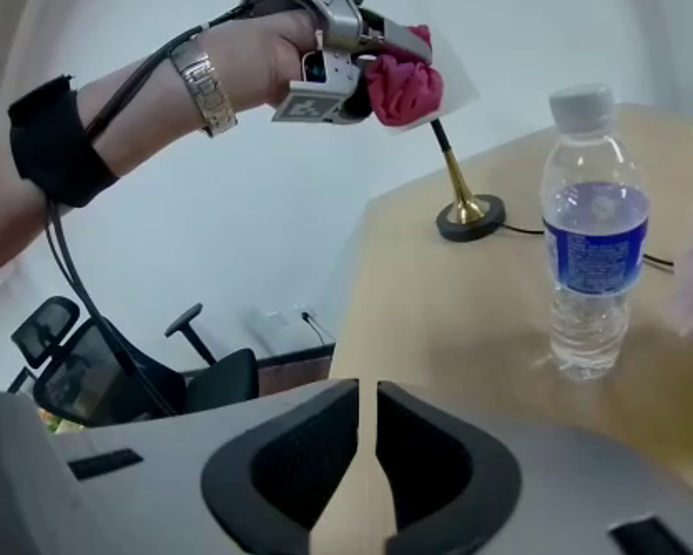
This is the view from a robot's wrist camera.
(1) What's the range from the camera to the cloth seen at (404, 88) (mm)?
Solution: ~200mm
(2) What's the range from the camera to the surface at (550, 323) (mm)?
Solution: ~227mm
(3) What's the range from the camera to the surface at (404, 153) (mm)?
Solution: ~761mm
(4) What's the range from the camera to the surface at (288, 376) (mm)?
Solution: ~1643mm
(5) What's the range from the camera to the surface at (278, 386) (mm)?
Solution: ~1619mm
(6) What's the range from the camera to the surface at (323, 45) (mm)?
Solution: ~159mm
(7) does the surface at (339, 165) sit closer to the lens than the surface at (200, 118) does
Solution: No
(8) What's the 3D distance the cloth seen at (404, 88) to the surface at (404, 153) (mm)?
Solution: ~621mm
